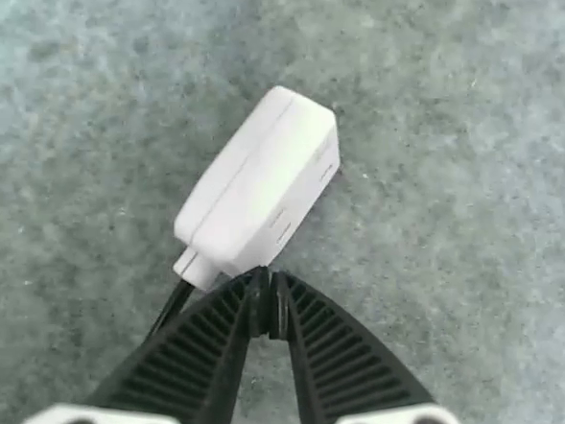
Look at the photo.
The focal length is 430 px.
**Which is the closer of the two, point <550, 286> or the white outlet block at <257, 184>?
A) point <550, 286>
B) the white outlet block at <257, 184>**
B

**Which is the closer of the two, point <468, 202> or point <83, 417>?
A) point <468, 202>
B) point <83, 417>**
B

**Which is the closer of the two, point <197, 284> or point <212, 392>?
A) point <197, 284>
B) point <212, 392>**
B

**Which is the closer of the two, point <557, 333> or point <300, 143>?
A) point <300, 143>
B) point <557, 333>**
A

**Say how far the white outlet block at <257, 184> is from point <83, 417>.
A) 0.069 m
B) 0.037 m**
A

